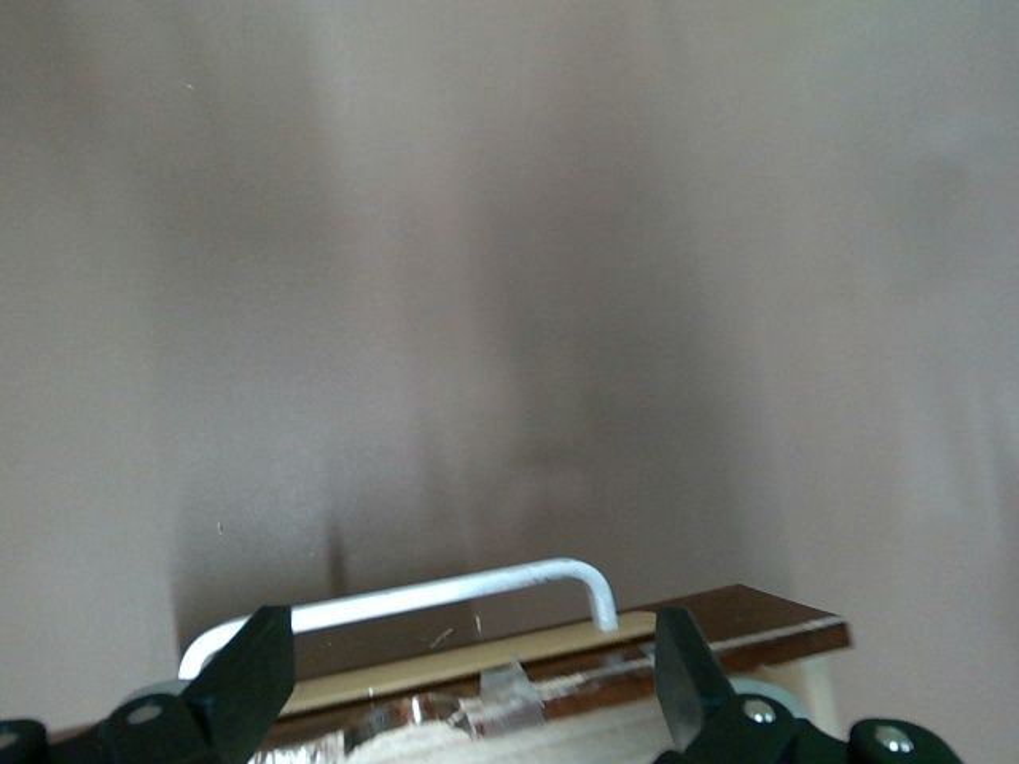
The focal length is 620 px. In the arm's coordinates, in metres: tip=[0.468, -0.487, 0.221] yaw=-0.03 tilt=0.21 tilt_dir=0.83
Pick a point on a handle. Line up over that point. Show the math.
Handle: at (465, 584)
Spot straight below the gripper: (449, 514)
Error right in the image ~ 0.007 m
Error up in the image ~ -0.028 m
Image right, in the arm's axes = (cos(yaw), sin(yaw)) = (cos(-0.03), sin(-0.03)) = (1.000, -0.030)
Image up, in the arm's axes = (-sin(yaw), cos(yaw)) = (0.030, 1.000)
Move = error right * image right + error up * image up = 0.007 * (1.000, -0.030) + (-0.028) * (0.030, 1.000) = (0.006, -0.028) m
New position = tip + move = (0.468, -0.487) + (0.006, -0.028) = (0.474, -0.515) m
Length of the move = sqrt(0.006**2 + (-0.028)**2) = 0.029 m
Lined up before moving (within 0.02 m)? 0.029 >= 0.02, so no
